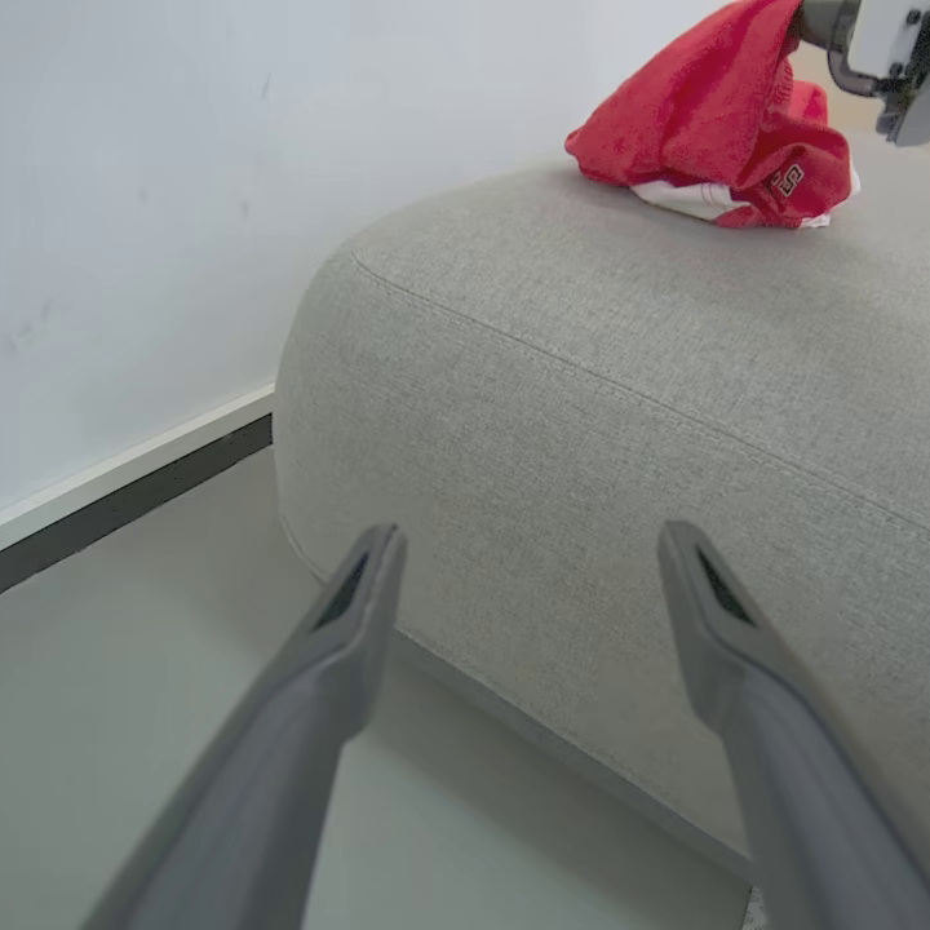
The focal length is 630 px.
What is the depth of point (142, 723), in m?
0.453
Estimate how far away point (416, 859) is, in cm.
42.1
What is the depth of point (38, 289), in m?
0.434
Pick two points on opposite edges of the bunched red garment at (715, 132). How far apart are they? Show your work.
Actual size ≈ 15.3 cm
Edges: (585, 176), (824, 97)
Apparent size = √((824 - 585)² + (176 - 97)²) = 252 px
